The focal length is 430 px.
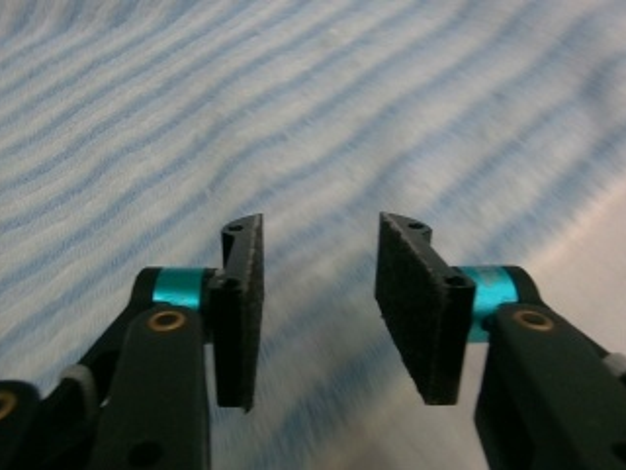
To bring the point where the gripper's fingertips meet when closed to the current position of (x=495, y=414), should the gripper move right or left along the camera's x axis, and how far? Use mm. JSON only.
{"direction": "right", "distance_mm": 29}

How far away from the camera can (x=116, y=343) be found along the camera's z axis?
6.7 centimetres

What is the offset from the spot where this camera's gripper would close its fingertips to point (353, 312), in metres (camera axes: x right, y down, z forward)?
(0.014, 0.019, 0.031)

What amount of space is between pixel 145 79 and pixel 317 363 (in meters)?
0.153

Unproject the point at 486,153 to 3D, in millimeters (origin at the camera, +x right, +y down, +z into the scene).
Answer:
(66, -31, 170)

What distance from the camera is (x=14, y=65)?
20.4 cm

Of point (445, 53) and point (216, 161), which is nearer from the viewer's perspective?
point (216, 161)

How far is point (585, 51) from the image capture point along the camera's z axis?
18.3 cm

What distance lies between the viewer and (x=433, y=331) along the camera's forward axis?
0.244ft

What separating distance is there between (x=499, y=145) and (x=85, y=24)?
21.2 centimetres

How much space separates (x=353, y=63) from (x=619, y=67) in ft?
0.340

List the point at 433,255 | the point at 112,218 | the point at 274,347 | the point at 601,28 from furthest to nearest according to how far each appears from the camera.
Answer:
1. the point at 601,28
2. the point at 112,218
3. the point at 274,347
4. the point at 433,255

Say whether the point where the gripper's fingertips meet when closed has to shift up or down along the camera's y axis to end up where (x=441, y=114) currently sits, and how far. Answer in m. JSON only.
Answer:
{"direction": "up", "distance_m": 0.056}

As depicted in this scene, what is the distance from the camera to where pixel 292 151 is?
0.172m

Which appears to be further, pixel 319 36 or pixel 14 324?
pixel 319 36

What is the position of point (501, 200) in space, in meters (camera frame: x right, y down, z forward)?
(0.068, -0.012, 0.160)

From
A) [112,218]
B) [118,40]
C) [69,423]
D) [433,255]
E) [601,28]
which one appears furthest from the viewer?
[118,40]

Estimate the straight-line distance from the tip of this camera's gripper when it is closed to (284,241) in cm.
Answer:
4.3

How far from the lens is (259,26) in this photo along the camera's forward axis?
20.7 cm

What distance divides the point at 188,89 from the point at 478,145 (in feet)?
0.416

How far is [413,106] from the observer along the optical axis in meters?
0.181

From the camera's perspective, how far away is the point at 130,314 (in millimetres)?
73

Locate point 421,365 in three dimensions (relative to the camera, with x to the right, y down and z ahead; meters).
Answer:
(0.020, 0.024, 0.080)

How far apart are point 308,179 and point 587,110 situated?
0.365 feet

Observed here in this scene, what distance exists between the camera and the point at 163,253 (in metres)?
0.154

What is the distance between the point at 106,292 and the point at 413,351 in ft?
0.370

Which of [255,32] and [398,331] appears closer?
[398,331]
